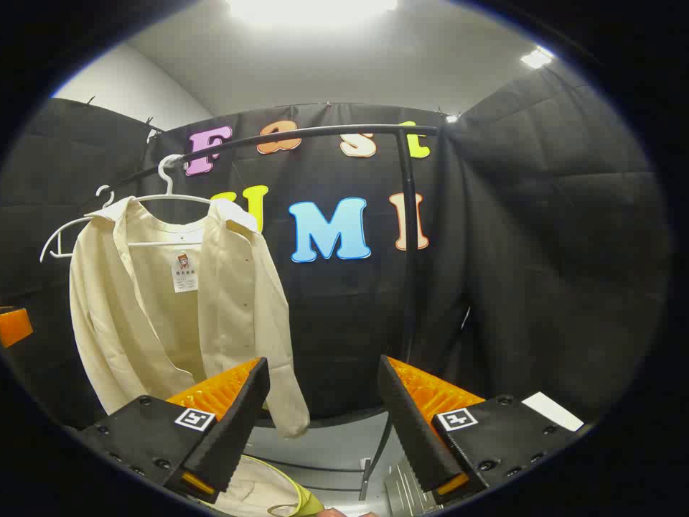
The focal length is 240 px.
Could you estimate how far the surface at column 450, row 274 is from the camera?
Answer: It's about 102.8 cm away.
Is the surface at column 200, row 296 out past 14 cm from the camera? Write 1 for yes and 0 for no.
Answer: 1
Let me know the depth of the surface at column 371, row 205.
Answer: 99.4 cm from the camera.
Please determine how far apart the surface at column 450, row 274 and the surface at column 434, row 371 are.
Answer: roughly 66.9 cm
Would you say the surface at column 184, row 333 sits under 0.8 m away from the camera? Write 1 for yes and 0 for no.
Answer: 1
